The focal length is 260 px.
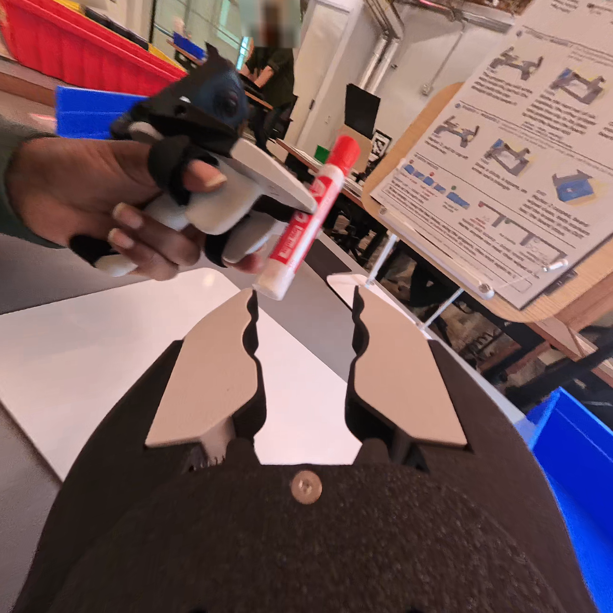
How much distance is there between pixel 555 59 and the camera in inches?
13.49

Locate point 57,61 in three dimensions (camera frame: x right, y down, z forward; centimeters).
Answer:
(-49.7, -48.9, 51.4)

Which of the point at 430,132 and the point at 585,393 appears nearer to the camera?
the point at 430,132

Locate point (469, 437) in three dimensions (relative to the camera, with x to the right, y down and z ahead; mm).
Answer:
(39, 31, 62)

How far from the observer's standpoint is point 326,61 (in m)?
4.35

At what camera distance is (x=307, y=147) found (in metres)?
4.95

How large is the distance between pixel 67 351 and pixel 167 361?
0.18m

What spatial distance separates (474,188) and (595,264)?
0.17 metres

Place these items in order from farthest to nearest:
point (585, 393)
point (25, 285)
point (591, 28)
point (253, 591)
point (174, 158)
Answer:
1. point (585, 393)
2. point (591, 28)
3. point (25, 285)
4. point (174, 158)
5. point (253, 591)

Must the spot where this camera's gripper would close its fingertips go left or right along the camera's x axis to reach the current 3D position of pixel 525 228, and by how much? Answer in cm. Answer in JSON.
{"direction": "right", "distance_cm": 29.3}

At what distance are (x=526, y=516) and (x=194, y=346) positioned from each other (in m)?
0.09

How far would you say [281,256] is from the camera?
0.482 feet

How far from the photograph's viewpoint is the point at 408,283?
130.54 inches

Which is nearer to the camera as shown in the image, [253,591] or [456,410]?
[253,591]

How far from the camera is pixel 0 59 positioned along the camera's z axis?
1.541ft

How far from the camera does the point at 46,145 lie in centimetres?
15.0

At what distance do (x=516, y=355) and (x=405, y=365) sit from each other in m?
2.01

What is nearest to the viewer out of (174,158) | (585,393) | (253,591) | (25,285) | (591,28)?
(253,591)

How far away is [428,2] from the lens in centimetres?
339.7

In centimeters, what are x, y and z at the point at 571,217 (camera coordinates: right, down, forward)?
(33.3, -11.2, 32.3)

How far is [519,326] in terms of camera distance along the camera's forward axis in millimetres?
1360

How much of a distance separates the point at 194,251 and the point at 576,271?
435 mm

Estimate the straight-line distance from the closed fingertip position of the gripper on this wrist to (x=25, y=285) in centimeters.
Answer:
24.9

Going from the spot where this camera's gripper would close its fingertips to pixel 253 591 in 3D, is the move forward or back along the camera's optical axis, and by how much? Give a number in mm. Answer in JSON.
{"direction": "back", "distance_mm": 106}

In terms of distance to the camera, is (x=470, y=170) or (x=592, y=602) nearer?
(x=592, y=602)

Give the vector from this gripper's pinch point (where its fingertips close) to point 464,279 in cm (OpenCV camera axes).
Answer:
(22.3, -3.0, 22.0)

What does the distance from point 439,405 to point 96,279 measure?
1.022 feet
